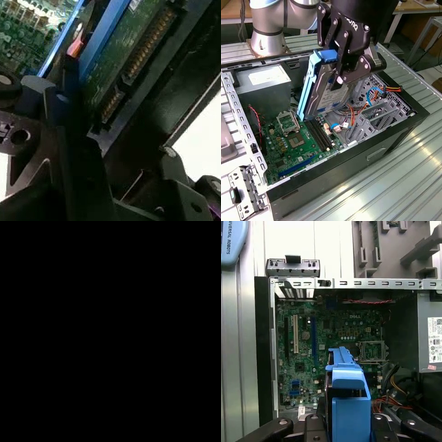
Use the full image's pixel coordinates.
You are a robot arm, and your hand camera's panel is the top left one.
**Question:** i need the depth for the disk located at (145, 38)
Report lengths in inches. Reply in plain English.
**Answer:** The distance between the lens and the disk located at (145, 38) is 4.5 in.

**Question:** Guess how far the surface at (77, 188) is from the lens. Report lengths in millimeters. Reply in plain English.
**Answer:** In this image, the depth of the surface at (77, 188) is roughly 80 mm.

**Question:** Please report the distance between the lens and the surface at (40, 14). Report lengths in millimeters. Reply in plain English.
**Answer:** The depth of the surface at (40, 14) is 406 mm.

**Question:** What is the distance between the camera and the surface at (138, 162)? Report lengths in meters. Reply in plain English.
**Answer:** Along the camera's viewing axis, the surface at (138, 162) is 0.128 m out.

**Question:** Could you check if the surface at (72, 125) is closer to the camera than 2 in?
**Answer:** nope

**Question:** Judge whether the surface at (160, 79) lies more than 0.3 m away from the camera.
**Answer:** nope

